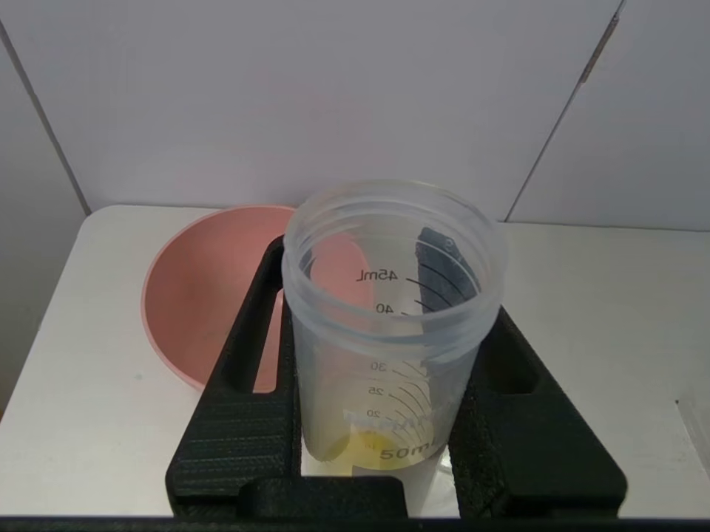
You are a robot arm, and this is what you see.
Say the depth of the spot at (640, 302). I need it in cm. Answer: Approximately 43.6 centimetres
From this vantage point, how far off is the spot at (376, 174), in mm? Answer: Approximately 418 millimetres
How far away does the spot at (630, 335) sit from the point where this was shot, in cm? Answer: Approximately 41.4 centimetres
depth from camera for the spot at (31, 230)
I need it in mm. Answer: Approximately 456 millimetres
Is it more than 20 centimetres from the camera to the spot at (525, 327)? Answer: Yes
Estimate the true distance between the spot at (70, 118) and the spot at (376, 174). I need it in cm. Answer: Approximately 24.8 centimetres
